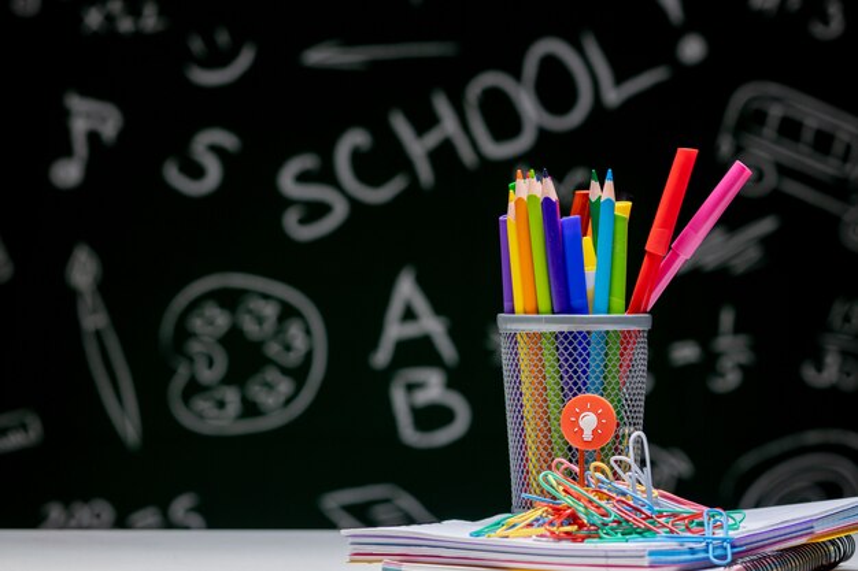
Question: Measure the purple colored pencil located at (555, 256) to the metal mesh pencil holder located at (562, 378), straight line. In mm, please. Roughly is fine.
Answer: Roughly 63 mm

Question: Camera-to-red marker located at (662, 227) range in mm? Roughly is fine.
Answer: Roughly 977 mm

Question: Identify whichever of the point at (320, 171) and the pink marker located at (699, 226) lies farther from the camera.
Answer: The point at (320, 171)

